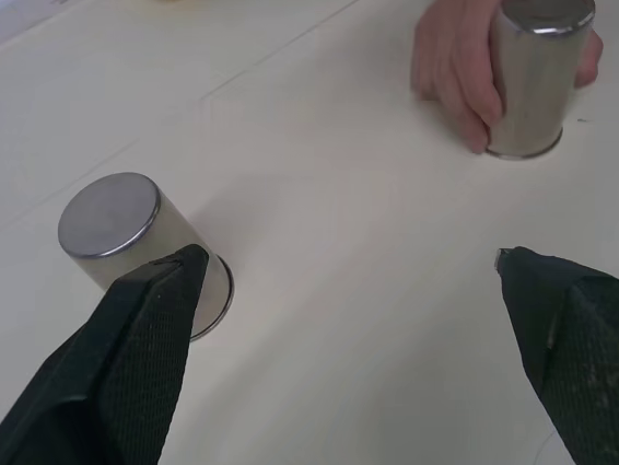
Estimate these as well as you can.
In terms of depth, which comes first from the camera: the point at (57, 24) or the point at (142, 287)?
The point at (142, 287)
Where along the depth axis is the point at (340, 310), counting from the camera? Measure in cm.
22.0 cm
In this picture, how far from the camera is the point at (579, 117)? Measure in cm.
25.9 cm
farther from camera: the point at (547, 373) or the point at (299, 318)?
The point at (299, 318)
Depth of the point at (532, 330) from the viewer? Measure in cm.
8.4 cm
dist the point at (142, 287) to the point at (579, 117)? Measure in cm.
27.9 cm
how far is it the point at (547, 373) to the point at (57, 24)
Measure in cm.
53.7 cm
